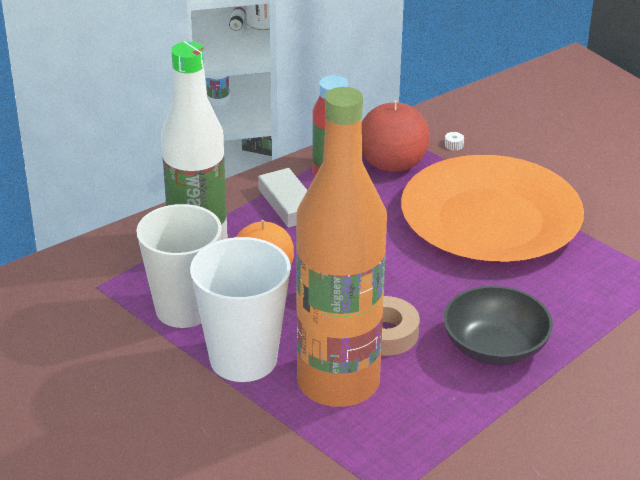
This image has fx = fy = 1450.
[request] Can you see whether pixel <257, 159> or the bowl at <497, 324> is farther from the camera?
[reply] Pixel <257, 159>.
[request] Checking: how far is the bowl at <497, 324> from the plate at <492, 208>?
[reply] 0.19 m.
[request] Depth estimate for the bottle at <193, 139>, please.
[reply] 1.37 m.
[request] How far is pixel <145, 201> from where the picture was taken?
[reply] 2.67 m.
[request] the depth at the plate at <492, 208>?
[reply] 1.53 m.
[request] farther from camera: pixel <306, 55> or pixel <290, 220>?
[reply] Pixel <306, 55>.
[request] Straight-line distance, pixel <145, 201> to the bottle at <193, 139>?
[reply] 1.32 m.
